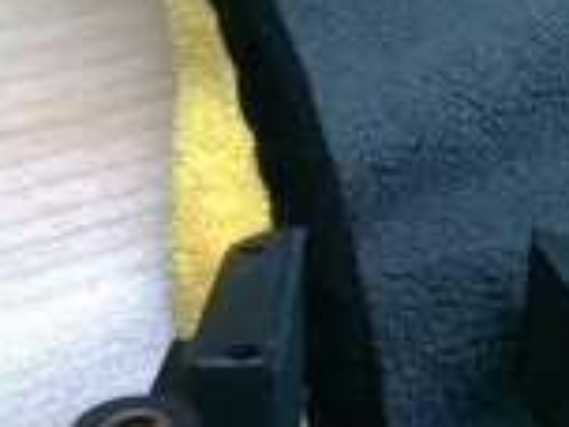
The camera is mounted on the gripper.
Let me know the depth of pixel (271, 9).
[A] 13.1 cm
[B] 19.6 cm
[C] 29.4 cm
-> A
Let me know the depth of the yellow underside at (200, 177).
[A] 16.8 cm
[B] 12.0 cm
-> B
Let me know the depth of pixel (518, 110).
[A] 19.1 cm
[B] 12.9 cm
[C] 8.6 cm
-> B
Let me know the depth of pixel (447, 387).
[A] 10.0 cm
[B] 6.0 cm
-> A
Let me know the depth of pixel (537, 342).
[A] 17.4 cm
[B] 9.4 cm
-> B
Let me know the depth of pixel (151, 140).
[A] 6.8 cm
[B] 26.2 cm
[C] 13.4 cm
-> C
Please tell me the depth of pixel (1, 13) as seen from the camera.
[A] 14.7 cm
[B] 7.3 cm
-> A
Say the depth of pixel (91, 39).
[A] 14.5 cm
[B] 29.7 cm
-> A
